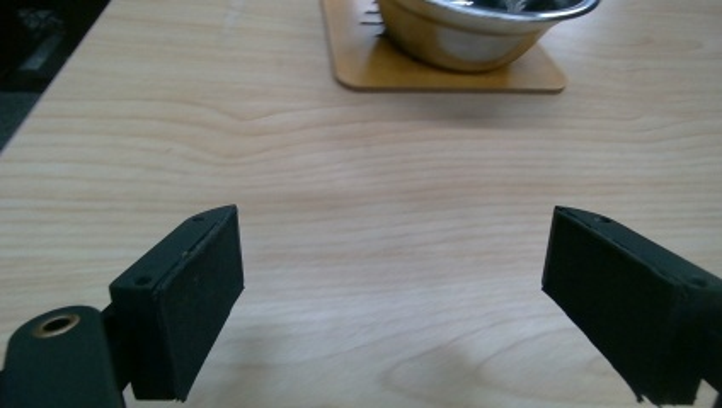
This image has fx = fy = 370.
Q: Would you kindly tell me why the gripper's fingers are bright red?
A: The gripper's fingers are actually black or very dark, rather than bright red.
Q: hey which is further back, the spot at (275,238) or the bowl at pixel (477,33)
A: The bowl at pixel (477,33).
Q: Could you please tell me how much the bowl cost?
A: I'm sorry, but the bowl's price can't be told from this photo.
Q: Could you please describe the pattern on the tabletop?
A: The tabletop has a pale wood-grain pattern with wavy streaks.
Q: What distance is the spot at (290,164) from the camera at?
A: Approx. 16.5 centimeters.
